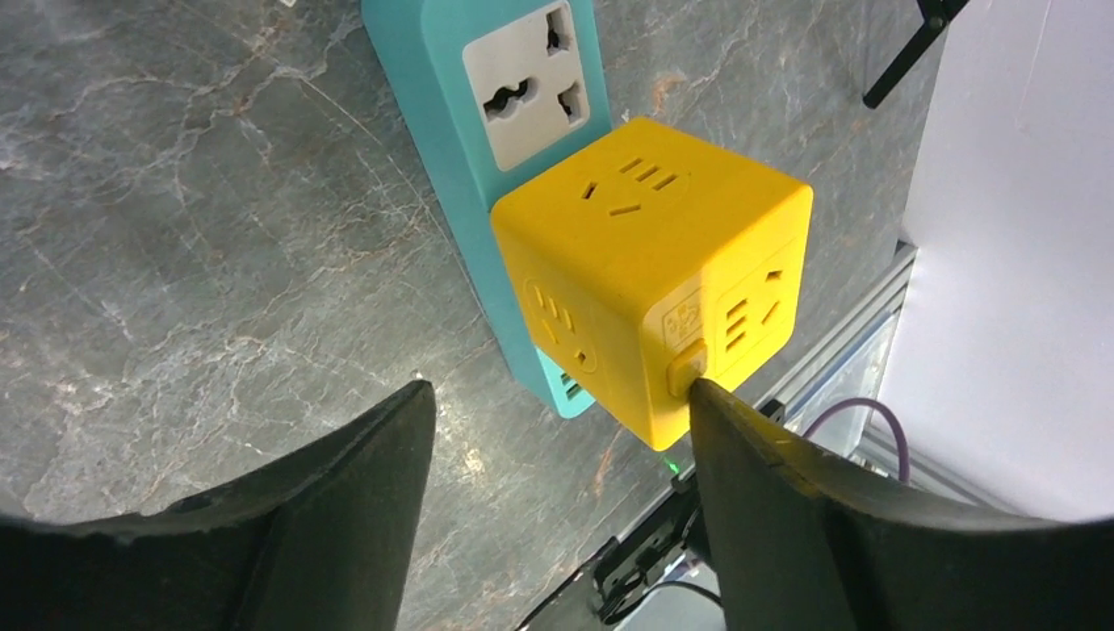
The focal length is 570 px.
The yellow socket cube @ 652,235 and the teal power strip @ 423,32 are 2.6 in apart.
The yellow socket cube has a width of 3.0 in.
